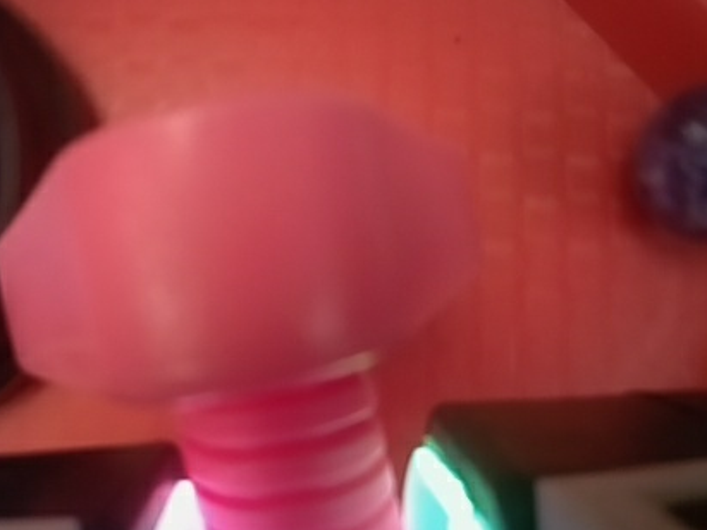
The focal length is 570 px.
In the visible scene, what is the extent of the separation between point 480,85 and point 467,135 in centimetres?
1.0

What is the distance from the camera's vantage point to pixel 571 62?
0.111 metres

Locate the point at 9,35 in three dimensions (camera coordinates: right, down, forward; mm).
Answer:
(-58, -39, 91)

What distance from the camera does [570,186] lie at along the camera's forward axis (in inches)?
4.29

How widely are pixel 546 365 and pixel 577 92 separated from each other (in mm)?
52

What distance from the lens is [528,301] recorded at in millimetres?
107

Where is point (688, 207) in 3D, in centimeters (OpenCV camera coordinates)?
(5.3, -0.9, 9.1)

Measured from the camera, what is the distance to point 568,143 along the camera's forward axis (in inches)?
4.31

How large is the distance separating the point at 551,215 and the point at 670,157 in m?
0.023

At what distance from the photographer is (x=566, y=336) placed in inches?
4.22

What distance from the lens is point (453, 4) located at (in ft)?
0.360

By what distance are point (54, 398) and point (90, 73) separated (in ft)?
0.201

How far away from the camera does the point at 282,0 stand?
4.21 inches

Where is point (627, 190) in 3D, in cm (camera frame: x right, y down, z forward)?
(5.2, -1.4, 11.0)

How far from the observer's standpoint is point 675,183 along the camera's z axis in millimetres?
91

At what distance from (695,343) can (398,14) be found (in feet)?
0.276

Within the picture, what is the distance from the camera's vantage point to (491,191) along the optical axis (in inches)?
4.23
